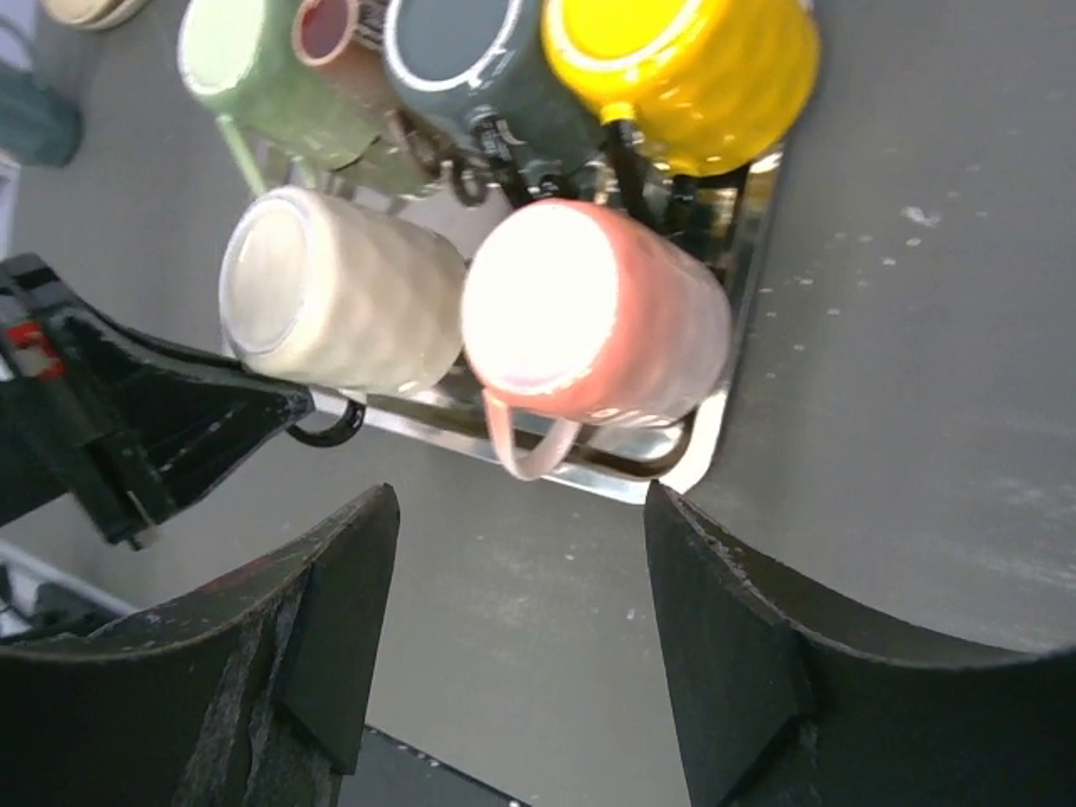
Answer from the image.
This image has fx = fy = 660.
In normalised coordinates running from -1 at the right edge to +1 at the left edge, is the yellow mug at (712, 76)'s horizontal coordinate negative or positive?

negative

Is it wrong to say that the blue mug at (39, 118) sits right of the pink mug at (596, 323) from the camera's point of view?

yes

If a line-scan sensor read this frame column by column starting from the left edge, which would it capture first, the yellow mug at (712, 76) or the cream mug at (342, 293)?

the cream mug

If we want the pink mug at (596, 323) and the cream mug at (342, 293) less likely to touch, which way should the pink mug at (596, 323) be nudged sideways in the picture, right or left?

right

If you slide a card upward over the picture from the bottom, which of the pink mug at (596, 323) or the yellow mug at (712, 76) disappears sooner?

the pink mug

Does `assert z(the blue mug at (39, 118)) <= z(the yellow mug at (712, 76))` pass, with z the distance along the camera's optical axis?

no

